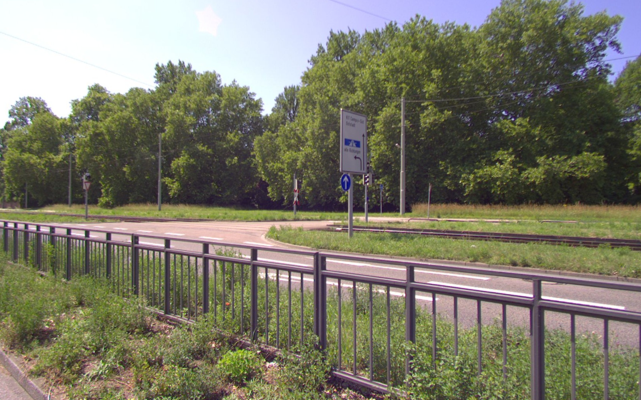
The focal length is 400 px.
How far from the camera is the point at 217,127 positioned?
75.6 meters

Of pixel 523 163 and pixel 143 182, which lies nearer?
pixel 523 163

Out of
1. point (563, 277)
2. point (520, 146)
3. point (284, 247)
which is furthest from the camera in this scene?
point (520, 146)

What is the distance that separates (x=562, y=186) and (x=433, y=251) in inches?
1585

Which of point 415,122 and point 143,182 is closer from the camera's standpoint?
point 415,122

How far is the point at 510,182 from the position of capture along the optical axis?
125 feet

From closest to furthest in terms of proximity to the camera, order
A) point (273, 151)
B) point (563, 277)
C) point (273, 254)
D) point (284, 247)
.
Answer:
point (563, 277) → point (273, 254) → point (284, 247) → point (273, 151)

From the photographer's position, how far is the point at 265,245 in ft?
48.9

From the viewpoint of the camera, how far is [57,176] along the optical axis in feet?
248

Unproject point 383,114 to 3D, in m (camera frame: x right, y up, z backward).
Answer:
(6.40, 8.58, -41.94)

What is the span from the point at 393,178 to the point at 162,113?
1699 inches

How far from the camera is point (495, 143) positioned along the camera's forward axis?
4309cm

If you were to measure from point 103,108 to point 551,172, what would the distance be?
229 feet

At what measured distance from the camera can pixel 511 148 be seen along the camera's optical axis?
40.9 m

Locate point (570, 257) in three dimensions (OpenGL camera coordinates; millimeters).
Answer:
(5780, -1293, -9786)

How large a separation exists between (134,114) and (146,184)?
12.1 meters

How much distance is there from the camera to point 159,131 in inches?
2684

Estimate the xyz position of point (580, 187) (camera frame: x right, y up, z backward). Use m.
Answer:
(25.38, 1.18, -41.17)

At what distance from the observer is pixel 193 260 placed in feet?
34.0

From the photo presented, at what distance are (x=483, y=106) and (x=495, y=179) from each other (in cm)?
1017

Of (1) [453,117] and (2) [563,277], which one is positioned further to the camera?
(1) [453,117]

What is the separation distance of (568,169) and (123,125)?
61.3 meters

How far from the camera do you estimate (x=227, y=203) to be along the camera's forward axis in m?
64.4
